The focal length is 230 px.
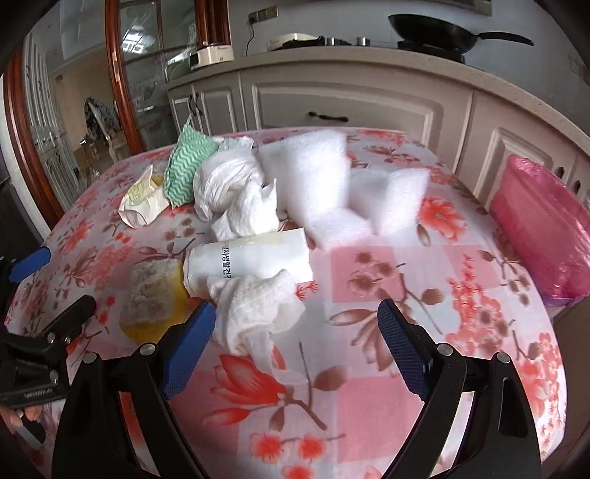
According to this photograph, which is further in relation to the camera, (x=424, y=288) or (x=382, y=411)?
(x=424, y=288)

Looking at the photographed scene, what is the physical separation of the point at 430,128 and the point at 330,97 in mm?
278

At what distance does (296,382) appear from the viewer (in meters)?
0.120

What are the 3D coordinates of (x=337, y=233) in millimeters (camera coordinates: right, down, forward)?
(36, -8, 194)

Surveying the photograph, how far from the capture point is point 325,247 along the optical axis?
19.6 centimetres

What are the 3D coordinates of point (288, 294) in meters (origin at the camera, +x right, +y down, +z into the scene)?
(-0.005, 0.032, 0.136)

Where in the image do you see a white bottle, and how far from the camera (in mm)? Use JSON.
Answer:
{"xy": [258, 258], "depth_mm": 160}

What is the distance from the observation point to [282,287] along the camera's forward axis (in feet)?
0.436

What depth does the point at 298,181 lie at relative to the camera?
0.179m

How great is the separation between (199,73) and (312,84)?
23.15 inches

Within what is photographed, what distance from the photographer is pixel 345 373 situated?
12.2cm

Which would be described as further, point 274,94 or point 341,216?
point 274,94

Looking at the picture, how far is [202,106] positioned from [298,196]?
1038mm

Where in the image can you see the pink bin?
(546, 228)

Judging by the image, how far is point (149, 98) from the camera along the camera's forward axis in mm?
1071

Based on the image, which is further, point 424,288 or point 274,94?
point 274,94

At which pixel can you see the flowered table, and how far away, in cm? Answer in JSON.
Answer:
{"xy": [406, 265], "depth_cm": 17.8}

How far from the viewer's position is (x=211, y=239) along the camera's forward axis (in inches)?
8.40

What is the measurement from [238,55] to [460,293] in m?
1.757

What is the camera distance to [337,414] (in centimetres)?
10.3
